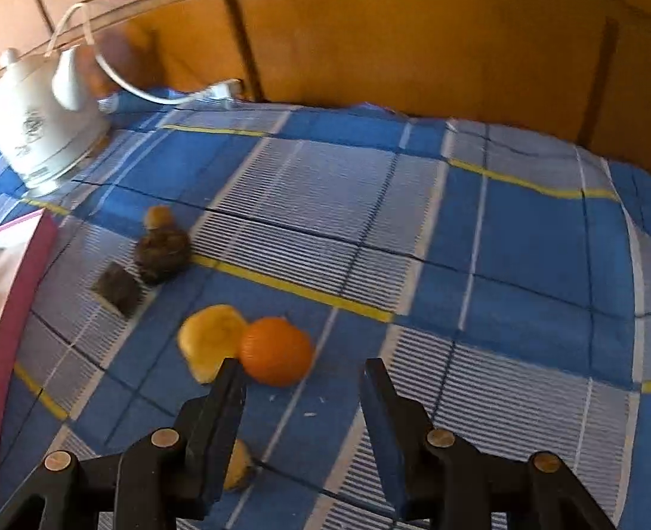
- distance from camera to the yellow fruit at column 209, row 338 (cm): 20
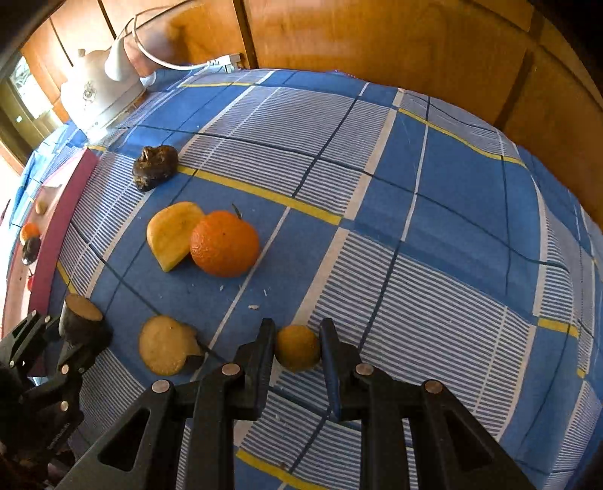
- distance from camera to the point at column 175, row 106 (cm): 23
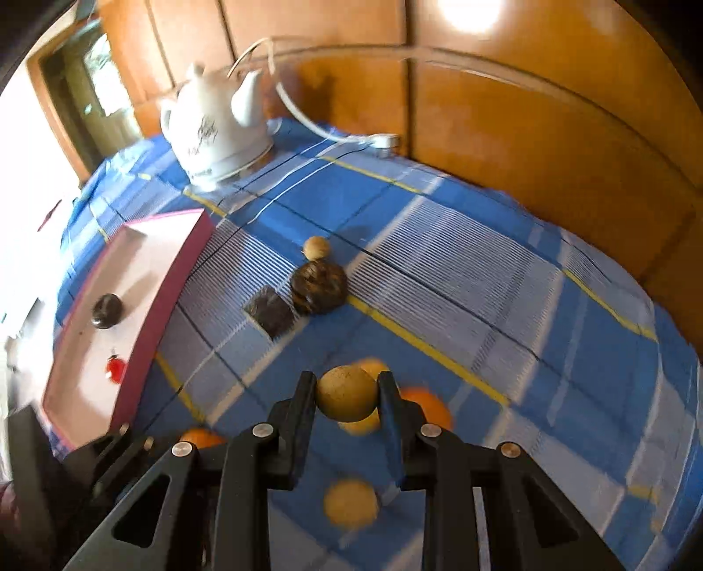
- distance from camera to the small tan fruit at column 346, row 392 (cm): 10
